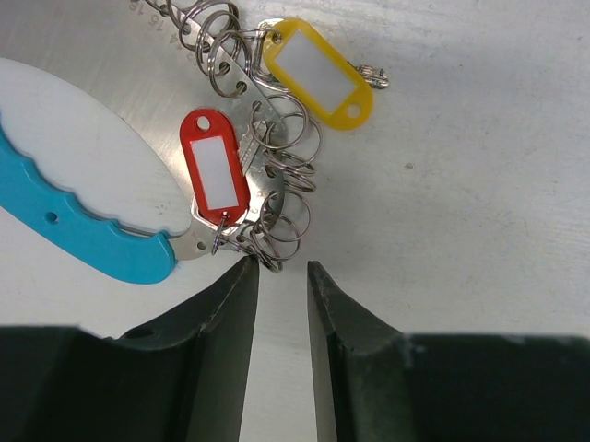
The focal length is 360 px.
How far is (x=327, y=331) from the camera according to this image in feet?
0.252

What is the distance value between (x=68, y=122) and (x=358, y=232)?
136mm

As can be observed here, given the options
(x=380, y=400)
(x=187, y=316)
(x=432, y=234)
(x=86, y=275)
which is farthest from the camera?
(x=86, y=275)

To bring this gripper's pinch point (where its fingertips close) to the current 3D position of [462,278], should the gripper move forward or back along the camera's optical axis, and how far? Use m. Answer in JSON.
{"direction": "forward", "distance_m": 0.019}

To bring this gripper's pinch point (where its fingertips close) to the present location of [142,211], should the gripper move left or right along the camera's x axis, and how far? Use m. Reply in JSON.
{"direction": "left", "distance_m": 0.066}

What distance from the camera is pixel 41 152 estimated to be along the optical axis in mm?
163

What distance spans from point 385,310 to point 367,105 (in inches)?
3.88

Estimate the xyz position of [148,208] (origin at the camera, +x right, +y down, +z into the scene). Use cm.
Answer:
(-6.7, -0.8, 16.9)

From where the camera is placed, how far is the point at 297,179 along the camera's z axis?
15.7 cm

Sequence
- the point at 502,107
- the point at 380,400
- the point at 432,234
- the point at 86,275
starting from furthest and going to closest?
the point at 86,275 > the point at 432,234 > the point at 502,107 > the point at 380,400

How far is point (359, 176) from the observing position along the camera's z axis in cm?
15.4

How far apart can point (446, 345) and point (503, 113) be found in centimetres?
13.7

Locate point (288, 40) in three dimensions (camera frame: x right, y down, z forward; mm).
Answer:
(-2, -68, 134)

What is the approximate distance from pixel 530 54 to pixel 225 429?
15.8 centimetres

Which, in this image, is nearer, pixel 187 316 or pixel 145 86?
pixel 187 316

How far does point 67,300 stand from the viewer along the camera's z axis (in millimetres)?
196

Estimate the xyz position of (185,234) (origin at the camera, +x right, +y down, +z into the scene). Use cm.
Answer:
(-5.1, 0.4, 17.2)

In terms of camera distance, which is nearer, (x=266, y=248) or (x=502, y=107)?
(x=502, y=107)

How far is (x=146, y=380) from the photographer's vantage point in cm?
4.9

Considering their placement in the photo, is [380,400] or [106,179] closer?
[380,400]

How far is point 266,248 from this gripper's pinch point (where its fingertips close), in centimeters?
2.5

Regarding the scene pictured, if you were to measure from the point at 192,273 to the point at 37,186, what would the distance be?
8.1 centimetres

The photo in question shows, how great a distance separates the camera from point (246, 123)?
149mm

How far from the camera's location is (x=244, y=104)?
146 mm

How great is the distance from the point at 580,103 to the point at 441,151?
0.052m

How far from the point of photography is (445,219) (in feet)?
0.518

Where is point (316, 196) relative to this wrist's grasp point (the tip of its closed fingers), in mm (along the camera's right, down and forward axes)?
(15, -30, 10)
